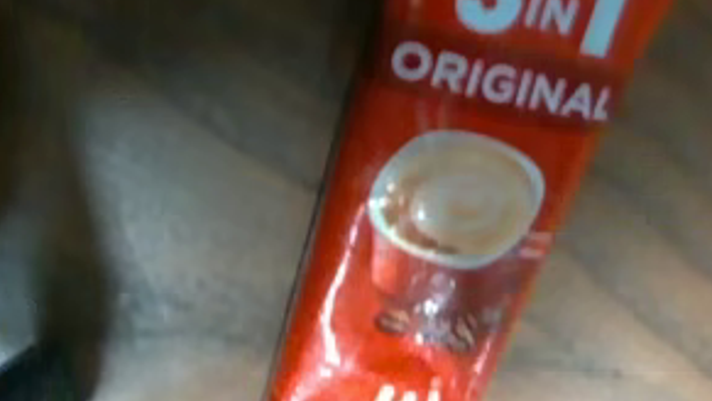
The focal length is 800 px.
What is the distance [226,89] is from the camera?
85 millimetres

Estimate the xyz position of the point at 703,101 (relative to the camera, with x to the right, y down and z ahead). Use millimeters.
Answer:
(44, -13, 98)

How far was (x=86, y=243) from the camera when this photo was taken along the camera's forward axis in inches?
3.65

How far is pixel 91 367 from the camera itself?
0.10m

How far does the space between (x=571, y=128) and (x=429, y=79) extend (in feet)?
0.06

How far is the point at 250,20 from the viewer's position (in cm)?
8.1

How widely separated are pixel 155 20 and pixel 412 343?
0.05 meters

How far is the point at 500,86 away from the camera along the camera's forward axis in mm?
79

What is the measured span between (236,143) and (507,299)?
0.04 meters

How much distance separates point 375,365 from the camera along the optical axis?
0.317 feet

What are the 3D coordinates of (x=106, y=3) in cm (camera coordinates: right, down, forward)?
(-2.4, -1.9, 7.7)

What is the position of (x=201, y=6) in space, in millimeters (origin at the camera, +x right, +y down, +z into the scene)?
(-16, -20, 79)

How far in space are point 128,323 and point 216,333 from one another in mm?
11

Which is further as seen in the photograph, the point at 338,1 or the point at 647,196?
the point at 647,196

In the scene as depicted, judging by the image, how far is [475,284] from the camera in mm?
92

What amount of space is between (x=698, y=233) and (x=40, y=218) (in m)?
0.09

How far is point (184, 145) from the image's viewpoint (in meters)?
0.09

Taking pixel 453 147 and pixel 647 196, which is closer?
pixel 453 147

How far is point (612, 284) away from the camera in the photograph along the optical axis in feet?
0.37

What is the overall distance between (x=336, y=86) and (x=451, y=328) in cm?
3.1
